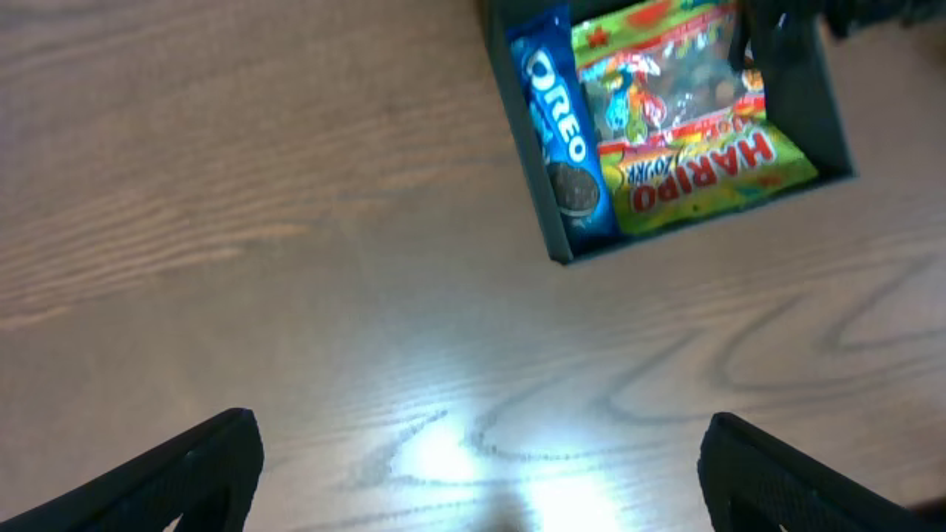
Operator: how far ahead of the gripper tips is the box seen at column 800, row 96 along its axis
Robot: 27.6 cm
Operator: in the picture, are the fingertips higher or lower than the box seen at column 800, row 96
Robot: lower
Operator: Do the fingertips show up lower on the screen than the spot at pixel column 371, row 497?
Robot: no
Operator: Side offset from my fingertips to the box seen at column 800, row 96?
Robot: 22.3 cm to the right
